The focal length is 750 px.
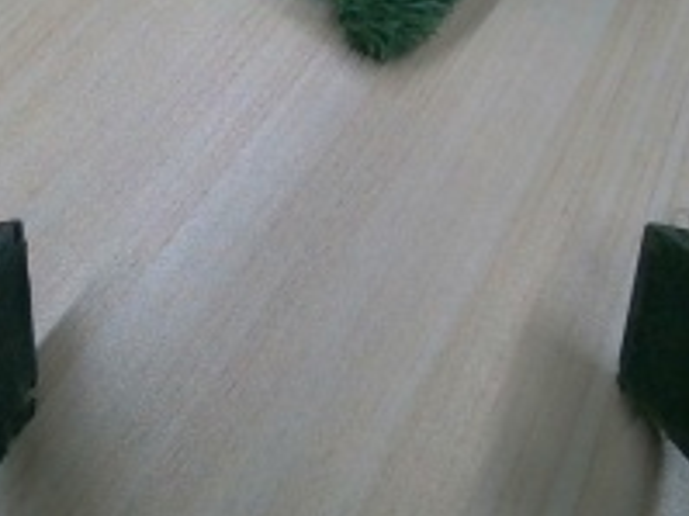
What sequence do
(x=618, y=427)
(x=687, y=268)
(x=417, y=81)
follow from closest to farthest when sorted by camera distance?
(x=687, y=268), (x=618, y=427), (x=417, y=81)

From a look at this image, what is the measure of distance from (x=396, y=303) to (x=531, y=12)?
62 millimetres

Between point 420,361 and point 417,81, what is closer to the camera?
point 420,361

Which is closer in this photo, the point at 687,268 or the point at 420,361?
the point at 687,268

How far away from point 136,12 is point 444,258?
2.72 inches

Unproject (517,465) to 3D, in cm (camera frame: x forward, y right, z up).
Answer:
(10.3, 2.2, -2.7)

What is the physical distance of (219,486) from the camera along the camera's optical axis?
9.8 centimetres

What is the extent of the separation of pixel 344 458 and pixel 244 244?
0.112ft

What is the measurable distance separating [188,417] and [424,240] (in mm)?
43

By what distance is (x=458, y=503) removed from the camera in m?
0.100

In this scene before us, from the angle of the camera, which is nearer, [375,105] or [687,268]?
[687,268]

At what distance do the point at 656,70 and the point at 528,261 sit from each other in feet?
0.149

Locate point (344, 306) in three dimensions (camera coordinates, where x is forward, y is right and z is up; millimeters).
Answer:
(110, 0, -7)

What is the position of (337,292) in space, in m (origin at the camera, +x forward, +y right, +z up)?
(0.111, -0.001, -0.005)

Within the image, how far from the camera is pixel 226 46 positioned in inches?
5.01

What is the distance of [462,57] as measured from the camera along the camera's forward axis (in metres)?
0.131

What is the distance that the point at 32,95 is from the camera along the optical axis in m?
0.119

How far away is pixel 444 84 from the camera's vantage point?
0.420ft

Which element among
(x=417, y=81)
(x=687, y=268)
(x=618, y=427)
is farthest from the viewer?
(x=417, y=81)

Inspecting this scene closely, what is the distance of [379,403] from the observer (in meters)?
0.104

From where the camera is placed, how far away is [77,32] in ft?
0.412

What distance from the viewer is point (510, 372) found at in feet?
0.355

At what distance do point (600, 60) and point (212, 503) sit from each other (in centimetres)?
9.7
